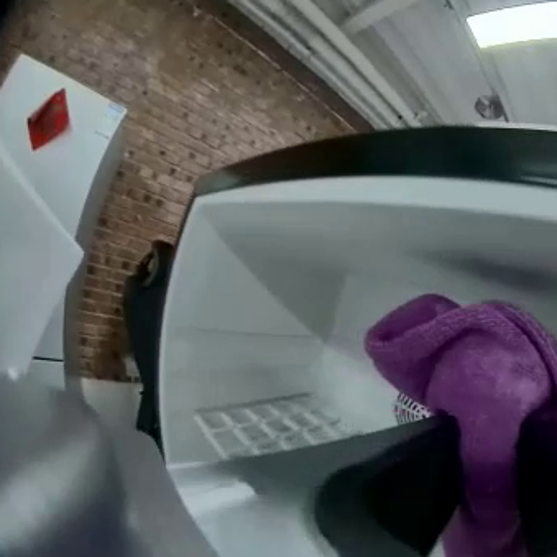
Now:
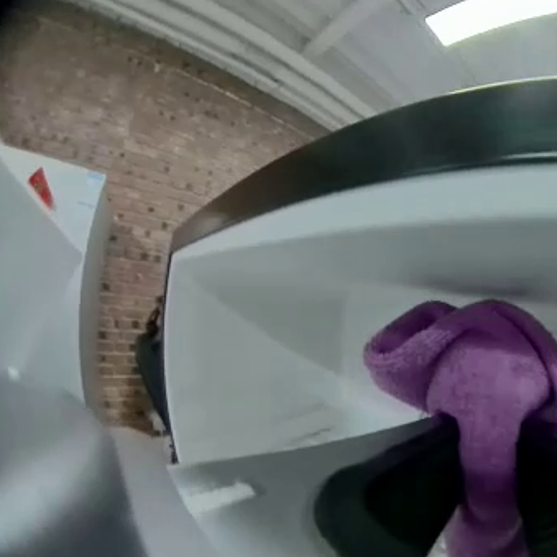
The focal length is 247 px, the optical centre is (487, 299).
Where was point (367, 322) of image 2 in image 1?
[364, 298]
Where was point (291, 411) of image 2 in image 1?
[275, 371]
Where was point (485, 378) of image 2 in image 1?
moved
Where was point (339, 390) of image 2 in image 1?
[324, 359]
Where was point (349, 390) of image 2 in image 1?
[334, 360]
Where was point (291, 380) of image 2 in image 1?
[281, 340]
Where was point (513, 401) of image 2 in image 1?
moved
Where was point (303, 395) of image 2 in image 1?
[289, 357]
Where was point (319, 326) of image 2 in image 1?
[317, 293]
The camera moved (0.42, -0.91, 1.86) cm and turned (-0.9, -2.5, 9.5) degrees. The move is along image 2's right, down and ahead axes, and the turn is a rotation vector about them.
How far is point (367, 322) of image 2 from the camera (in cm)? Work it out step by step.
Same point in image 1: (364, 298)
Lens distortion: too large to triangulate
Estimated depth ~ 27.6 cm
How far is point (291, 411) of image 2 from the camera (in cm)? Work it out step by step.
Same point in image 1: (275, 371)
Lens distortion: too large to triangulate
Estimated depth ~ 23.0 cm
